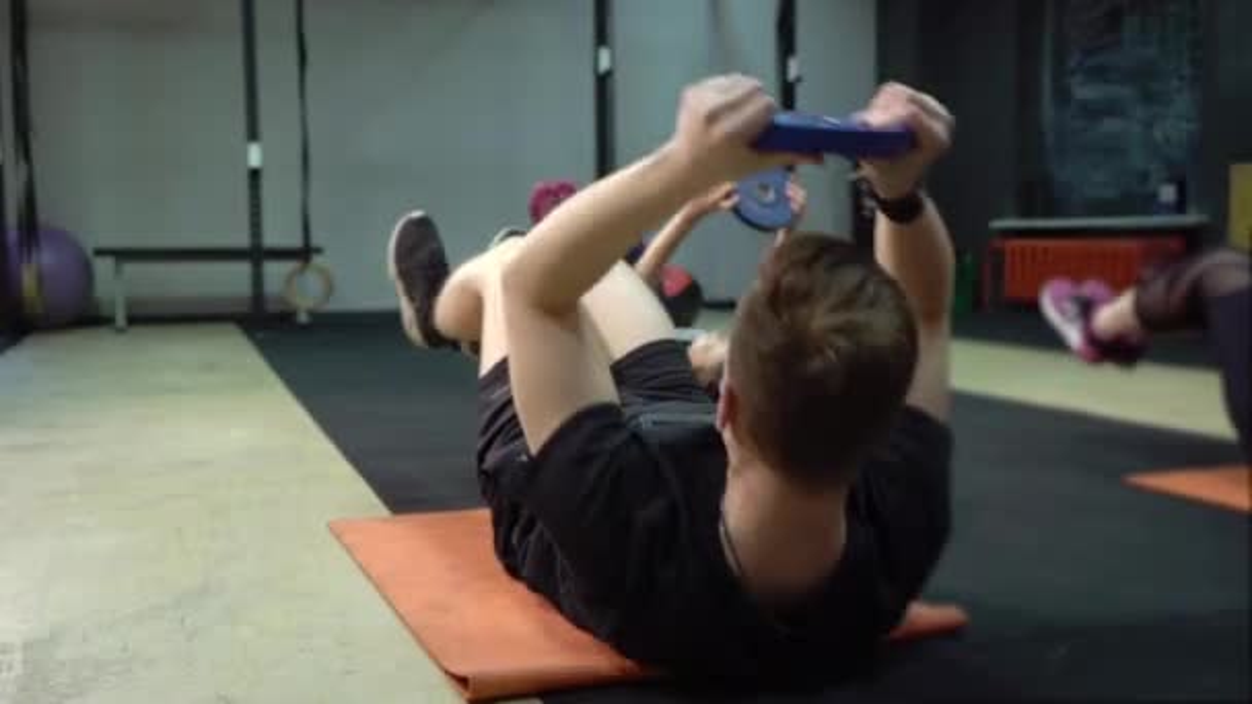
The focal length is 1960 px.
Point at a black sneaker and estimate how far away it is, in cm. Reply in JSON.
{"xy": [419, 276], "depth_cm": 402.7}
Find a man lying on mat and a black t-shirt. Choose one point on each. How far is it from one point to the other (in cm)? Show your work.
Man lying on mat: pixel (690, 468), depth: about 254.1 cm
Black t-shirt: pixel (674, 560), depth: about 248.1 cm
Difference across the image: about 11.6 cm
Depth difference = 254.1 - 248.1 = 6.0 cm
Straight-line distance = sqrt(difference across the image^2 + depth difference^2) = sqrt(11.6^2 + 6.0^2) = 13.1 cm
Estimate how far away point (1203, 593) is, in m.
1.605
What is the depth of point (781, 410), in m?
2.193
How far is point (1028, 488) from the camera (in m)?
1.683
